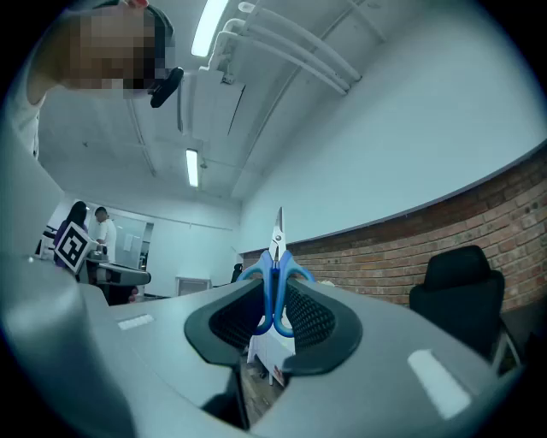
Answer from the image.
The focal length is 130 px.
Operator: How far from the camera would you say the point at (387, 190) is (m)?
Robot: 0.63 m from the camera.
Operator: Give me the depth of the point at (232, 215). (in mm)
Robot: The point at (232, 215) sits about 3868 mm away.
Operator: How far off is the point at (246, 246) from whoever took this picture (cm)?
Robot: Somewhere near 292 cm.
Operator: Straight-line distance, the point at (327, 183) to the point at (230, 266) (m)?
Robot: Approximately 3.39 m.
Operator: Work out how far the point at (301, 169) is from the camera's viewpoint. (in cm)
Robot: It's roughly 150 cm from the lens.
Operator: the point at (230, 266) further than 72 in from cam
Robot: Yep
